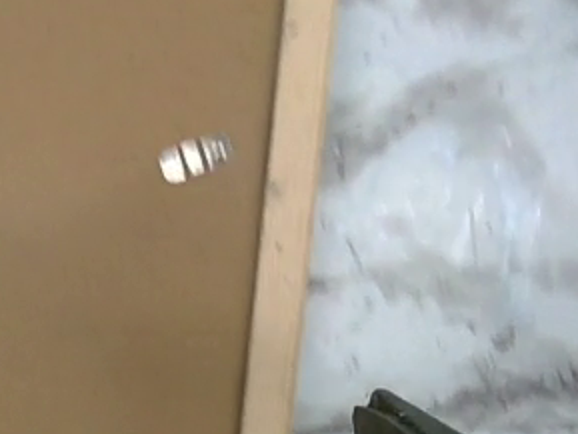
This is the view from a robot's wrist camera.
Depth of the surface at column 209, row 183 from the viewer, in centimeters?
25.4 cm

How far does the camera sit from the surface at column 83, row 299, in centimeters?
25.4 cm

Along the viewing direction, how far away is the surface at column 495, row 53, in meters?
0.271 m

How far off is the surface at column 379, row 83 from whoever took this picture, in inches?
10.5 in

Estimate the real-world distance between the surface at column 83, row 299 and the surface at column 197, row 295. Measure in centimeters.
3.9 cm

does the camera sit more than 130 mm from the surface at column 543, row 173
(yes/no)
Yes

